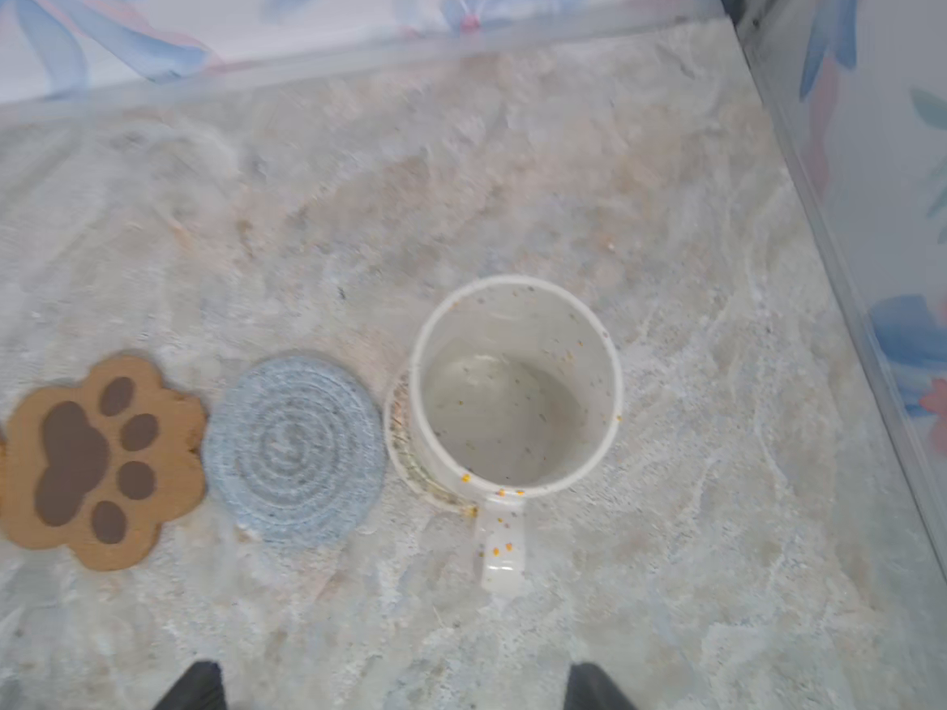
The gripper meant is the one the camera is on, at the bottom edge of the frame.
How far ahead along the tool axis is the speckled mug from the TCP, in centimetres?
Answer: 22.3
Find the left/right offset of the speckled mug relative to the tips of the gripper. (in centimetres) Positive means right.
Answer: 7.3
